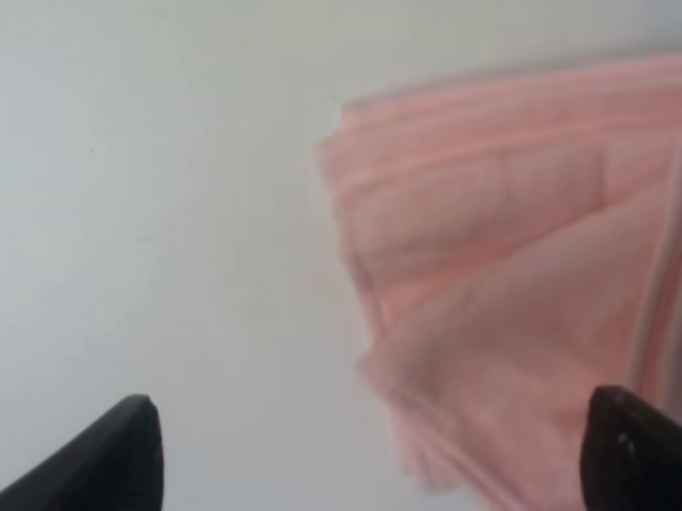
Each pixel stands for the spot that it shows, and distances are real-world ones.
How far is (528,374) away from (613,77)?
0.097m

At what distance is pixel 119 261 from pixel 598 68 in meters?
0.159

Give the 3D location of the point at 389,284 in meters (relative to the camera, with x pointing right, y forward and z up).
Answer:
(0.016, 0.211, -0.011)

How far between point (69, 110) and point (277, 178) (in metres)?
0.064

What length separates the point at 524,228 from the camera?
0.672 feet

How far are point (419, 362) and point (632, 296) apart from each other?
7.0 cm

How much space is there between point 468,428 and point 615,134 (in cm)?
10.6

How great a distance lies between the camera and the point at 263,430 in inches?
8.76

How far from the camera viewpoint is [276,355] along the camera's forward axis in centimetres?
21.6

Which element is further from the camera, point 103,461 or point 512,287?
point 512,287

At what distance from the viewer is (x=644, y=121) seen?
20.0 cm

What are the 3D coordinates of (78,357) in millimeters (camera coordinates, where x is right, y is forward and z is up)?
(-85, 214, -34)

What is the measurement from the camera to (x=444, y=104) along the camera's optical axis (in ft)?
0.650

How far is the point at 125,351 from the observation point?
0.701 feet

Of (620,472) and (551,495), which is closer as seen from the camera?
(620,472)

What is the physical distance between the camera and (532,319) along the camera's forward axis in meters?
0.211

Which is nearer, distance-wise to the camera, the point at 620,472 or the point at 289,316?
the point at 620,472

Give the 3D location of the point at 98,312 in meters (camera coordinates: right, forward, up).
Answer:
(-0.078, 0.210, -0.019)

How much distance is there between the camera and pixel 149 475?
10.2cm

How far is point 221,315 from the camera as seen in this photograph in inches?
8.34

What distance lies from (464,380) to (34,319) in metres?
0.141
